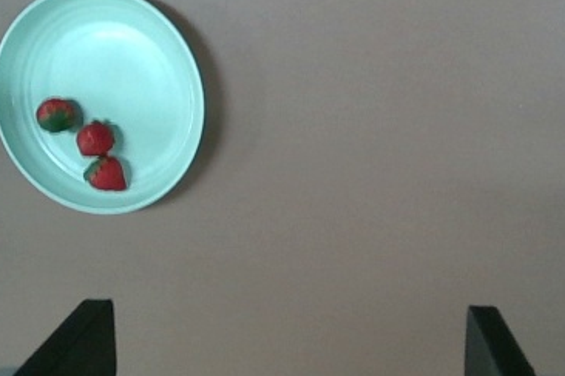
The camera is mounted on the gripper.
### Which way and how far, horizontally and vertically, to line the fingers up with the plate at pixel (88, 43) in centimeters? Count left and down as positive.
+20.3, -9.1

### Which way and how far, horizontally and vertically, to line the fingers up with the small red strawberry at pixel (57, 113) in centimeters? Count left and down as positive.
+22.5, -3.1

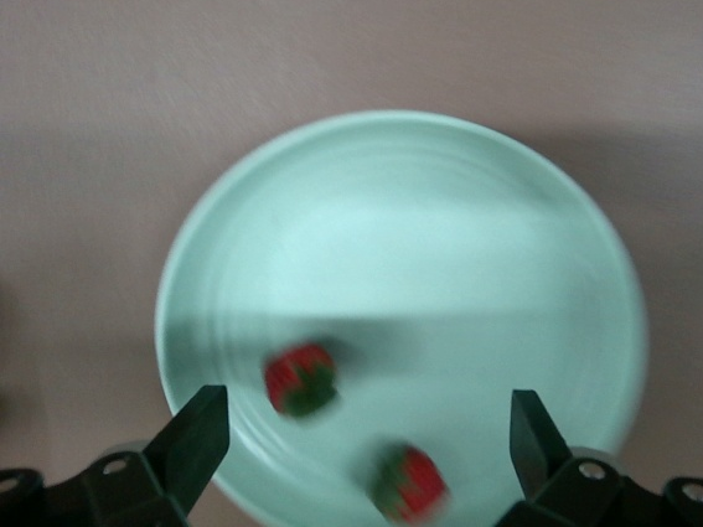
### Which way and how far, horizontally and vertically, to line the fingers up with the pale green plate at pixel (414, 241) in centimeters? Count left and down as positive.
-1.6, -5.5

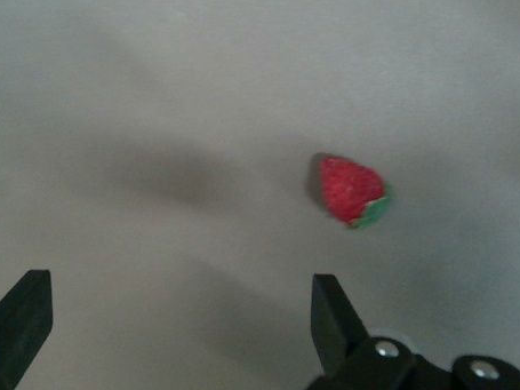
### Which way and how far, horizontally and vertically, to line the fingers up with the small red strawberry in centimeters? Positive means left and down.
-8.0, -2.7

